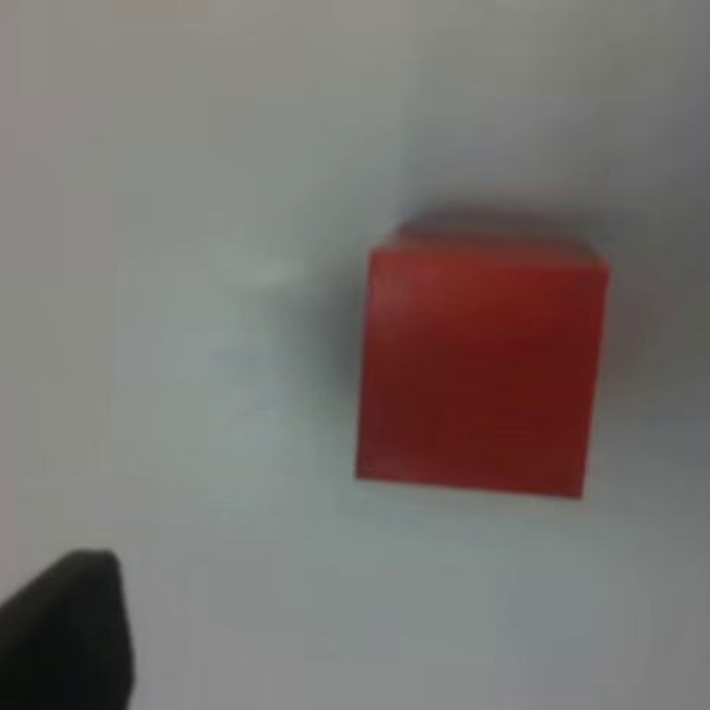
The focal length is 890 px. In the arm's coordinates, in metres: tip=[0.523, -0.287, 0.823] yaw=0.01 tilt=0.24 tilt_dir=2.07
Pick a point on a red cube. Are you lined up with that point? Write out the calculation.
Red cube: at (476, 373)
Spot straight below the gripper: (446, 499)
Gap right in the image ~ 0.005 m
Gap up in the image ~ 0.022 m
Image right, in the arm's axes = (cos(yaw), sin(yaw)) = (cos(0.01), sin(0.01)) = (1.000, 0.010)
Image up, in the arm's axes = (-sin(yaw), cos(yaw)) = (-0.010, 1.000)
Move = gap right * image right + gap up * image up = 0.005 * (1.000, 0.010) + 0.022 * (-0.010, 1.000) = (0.005, 0.022) m
New position = tip + move = (0.523, -0.287) + (0.005, 0.022) = (0.528, -0.265) m
Length of the move = sqrt(0.005**2 + 0.022**2) = 0.023 m
Lined up (within 0.02 m)? 0.023 >= 0.02, so no
